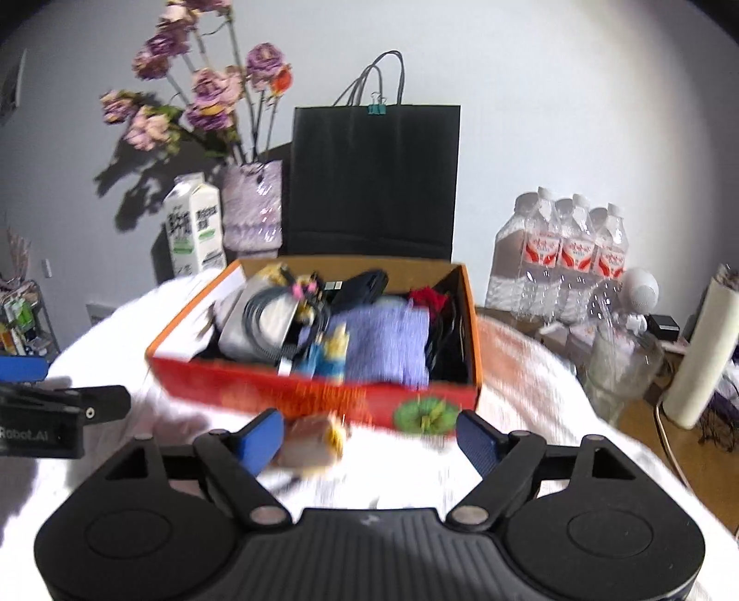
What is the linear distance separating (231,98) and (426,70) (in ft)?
1.023

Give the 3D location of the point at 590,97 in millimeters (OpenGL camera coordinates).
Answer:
(361, 388, -378)

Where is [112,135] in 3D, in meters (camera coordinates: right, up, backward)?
(-0.722, 0.552, -0.632)

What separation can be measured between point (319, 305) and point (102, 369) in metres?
0.299

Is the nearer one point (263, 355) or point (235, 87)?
point (263, 355)

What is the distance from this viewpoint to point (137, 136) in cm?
36.8

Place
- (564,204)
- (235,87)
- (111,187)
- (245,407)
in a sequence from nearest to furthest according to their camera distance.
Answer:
(245,407)
(235,87)
(564,204)
(111,187)

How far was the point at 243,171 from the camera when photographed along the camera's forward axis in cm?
47.8

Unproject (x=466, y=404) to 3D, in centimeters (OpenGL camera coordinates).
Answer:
(7.6, -5.6, -26.4)

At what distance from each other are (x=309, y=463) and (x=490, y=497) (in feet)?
0.725

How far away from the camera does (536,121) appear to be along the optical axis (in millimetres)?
432

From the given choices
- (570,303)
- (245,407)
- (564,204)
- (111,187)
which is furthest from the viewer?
(111,187)

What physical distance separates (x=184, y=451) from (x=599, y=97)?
669mm

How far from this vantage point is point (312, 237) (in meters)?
0.517

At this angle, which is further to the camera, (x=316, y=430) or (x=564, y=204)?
(x=564, y=204)

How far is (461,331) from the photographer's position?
1.179ft

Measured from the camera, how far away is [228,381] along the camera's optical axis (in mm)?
293

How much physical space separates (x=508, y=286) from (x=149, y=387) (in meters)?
0.583

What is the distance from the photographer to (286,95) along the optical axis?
1.668 feet

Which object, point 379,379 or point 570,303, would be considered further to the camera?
point 570,303

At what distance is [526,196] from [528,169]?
4.7 centimetres

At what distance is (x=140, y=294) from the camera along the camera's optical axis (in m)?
0.862

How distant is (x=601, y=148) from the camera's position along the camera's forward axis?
0.416 metres
